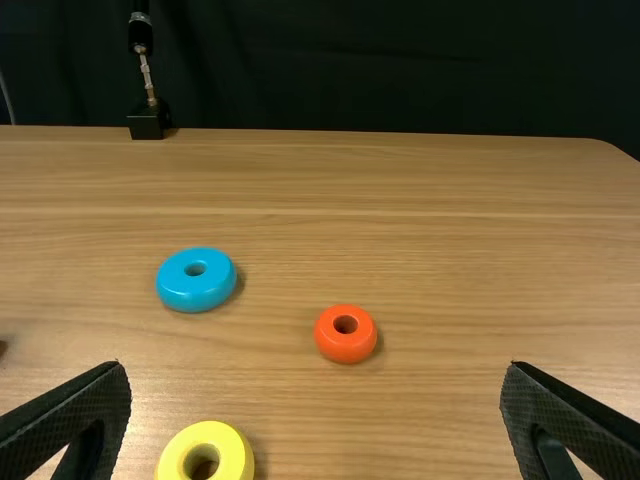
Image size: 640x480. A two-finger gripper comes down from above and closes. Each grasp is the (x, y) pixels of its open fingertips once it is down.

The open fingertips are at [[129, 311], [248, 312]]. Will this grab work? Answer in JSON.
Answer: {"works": false, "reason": "slips"}

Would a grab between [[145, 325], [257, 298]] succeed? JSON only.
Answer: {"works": false, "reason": "slips"}

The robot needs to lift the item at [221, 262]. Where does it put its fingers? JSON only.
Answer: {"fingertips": [[144, 297], [249, 274]]}

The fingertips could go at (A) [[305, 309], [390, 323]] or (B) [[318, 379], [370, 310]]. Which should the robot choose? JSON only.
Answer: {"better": "B", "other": "slips"}

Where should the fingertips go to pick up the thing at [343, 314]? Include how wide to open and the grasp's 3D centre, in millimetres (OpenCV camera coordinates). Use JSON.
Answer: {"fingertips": [[299, 334], [390, 347]], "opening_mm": 65, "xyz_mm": [22, 70, 275]}

